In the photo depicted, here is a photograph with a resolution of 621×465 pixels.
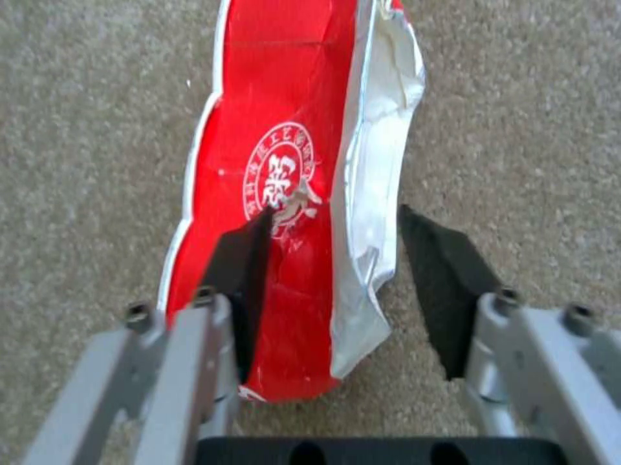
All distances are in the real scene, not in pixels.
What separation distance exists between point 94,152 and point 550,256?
252 mm

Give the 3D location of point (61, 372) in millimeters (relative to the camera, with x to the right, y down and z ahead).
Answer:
(-141, 59, 176)

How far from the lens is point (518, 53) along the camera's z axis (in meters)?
0.160

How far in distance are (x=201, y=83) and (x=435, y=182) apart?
13.8 cm

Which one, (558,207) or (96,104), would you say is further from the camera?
(96,104)

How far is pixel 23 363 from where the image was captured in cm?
18.0

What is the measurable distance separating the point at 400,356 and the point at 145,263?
142 mm

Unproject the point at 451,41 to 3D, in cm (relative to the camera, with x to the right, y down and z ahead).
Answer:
(7.4, -7.7, 16.5)

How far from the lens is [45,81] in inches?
7.83

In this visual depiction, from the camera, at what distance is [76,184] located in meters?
0.188

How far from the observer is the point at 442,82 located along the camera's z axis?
0.164 meters

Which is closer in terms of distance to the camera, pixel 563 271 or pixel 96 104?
pixel 563 271

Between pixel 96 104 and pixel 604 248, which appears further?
pixel 96 104

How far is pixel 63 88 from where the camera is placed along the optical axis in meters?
0.196

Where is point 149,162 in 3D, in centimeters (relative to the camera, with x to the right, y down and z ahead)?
(-9.5, -3.1, 18.2)

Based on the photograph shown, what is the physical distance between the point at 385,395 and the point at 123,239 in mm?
157

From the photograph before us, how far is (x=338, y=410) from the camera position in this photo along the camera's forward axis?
0.155 m

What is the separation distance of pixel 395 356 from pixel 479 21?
13.9 cm

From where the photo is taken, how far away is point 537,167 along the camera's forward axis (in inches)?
6.03

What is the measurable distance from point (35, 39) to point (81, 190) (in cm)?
8.9

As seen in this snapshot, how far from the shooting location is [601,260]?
0.476 ft
